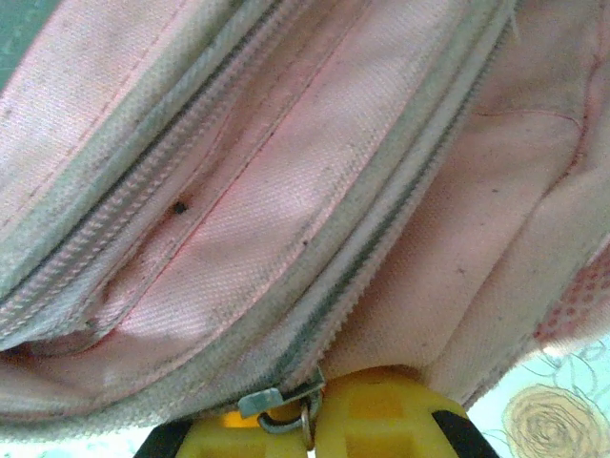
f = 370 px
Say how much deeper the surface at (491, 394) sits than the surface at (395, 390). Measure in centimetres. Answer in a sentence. The extra depth of the surface at (491, 394) over the surface at (395, 390) is 10.0 cm.
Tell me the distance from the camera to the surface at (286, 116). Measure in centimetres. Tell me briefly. The surface at (286, 116) is at a depth of 7.0 cm.
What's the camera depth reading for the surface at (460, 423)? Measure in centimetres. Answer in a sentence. The estimated depth of the surface at (460, 423) from the camera is 6.0 cm.
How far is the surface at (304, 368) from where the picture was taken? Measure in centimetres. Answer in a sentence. The range from the camera to the surface at (304, 368) is 6.3 cm.
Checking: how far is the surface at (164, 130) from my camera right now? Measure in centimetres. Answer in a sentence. In this image, the depth of the surface at (164, 130) is roughly 6.3 cm.
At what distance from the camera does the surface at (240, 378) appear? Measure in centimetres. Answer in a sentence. From the viewpoint of this photo, the surface at (240, 378) is 6.2 cm away.
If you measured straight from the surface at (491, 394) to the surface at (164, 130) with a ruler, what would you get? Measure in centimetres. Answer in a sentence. Going straight from the surface at (491, 394) to the surface at (164, 130) covers 17.9 cm.
